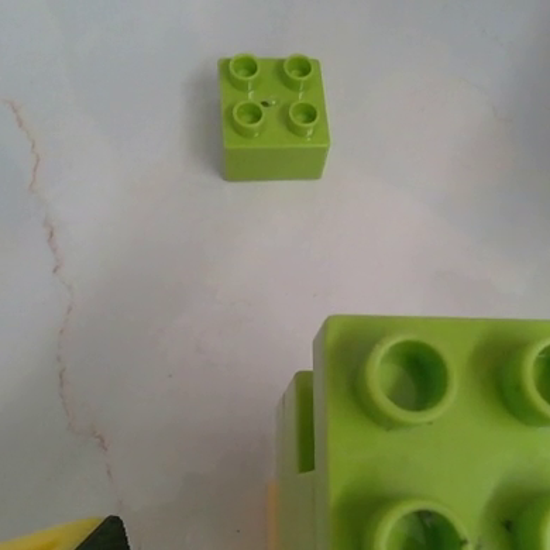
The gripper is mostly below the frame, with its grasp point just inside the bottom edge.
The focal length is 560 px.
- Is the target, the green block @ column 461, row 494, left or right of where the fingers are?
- right
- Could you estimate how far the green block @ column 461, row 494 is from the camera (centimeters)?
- About 5.6 cm.
